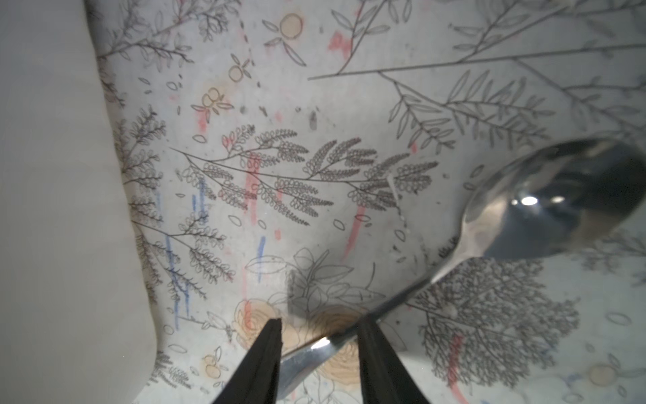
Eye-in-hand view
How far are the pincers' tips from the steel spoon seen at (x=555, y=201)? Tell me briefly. About 9.1 cm from the steel spoon seen at (x=555, y=201).
